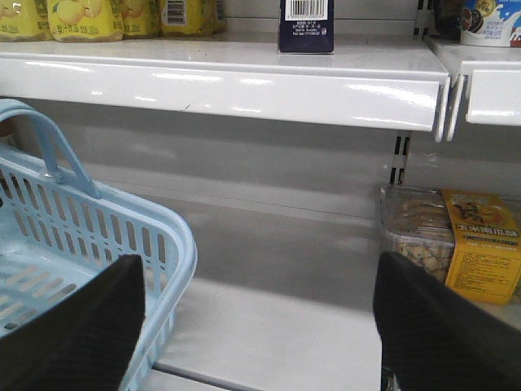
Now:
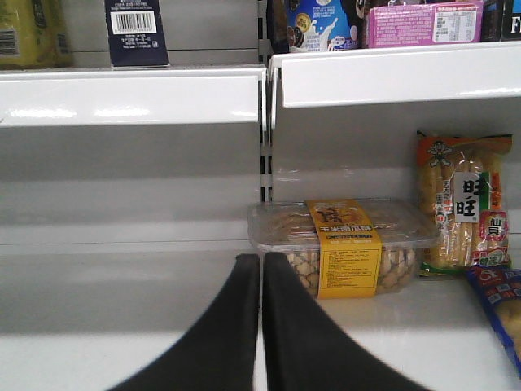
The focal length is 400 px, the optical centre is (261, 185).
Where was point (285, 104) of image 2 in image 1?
[469, 119]
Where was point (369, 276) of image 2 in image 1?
[505, 285]
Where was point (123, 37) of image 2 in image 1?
[294, 24]
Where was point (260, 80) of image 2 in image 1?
[441, 85]
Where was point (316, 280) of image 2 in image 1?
[442, 277]
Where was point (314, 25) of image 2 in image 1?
[499, 10]
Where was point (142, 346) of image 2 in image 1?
[264, 304]
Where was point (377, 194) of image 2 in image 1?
out of view
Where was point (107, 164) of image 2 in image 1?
[244, 127]
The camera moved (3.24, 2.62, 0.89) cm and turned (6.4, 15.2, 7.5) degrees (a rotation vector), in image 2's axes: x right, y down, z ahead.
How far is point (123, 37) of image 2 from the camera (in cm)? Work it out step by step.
Match in image 1: (294, 24)
Lens distortion: small
With the camera's turn undone = (294, 24) rotated by (-6.4, -15.2, -7.5) degrees = (170, 75)
Disparity in x = 170 - 123 = 47 px
Pixels from centre = 170 - 261 = -91 px
Depth = (focal length * move right - pixels from centre * move ahead) / disparity = (400 * 3.24 - (-91) * 0.89) / 47 = (1296 - (-80.99)) / 47 = 1376.99 / 47 = 29.3 cm
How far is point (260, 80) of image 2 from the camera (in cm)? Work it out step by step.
Match in image 1: (441, 85)
Lens distortion: small
With the camera's turn undone = (441, 85) rotated by (-6.4, -15.2, -7.5) degrees = (312, 123)
Disparity in x = 312 - 260 = 52 px
Pixels from centre = 312 - 261 = 51 px
Depth = (focal length * move right - pixels from centre * move ahead) / disparity = (400 * 3.24 - 51 * 0.89) / 52 = (1296 - 45.39) / 52 = 1250.61 / 52 = 24.1 cm
